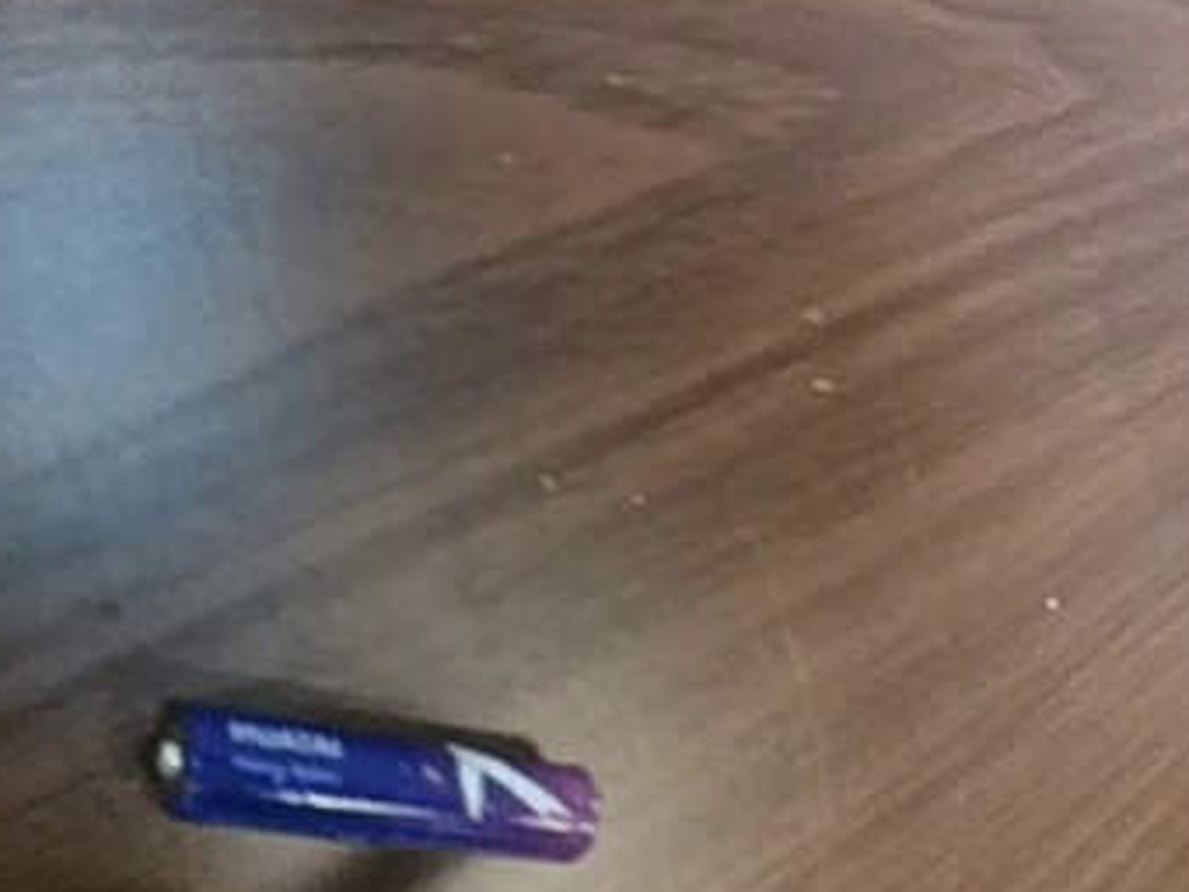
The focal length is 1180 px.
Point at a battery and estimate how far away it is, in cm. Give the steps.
Pixel: (246, 771)
Opposite edges: (368, 846), (384, 731)
Size in pixels = √((384 − 368)² + (846 − 731)²) = 116 px
True size ≈ 1.0 cm
Depth = focal length × true size ÷ size in pixels = 1180 × 1.0 ÷ 116 = 10.2 cm
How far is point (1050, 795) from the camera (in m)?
0.178
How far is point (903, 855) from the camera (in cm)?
15.7
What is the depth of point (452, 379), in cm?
11.2
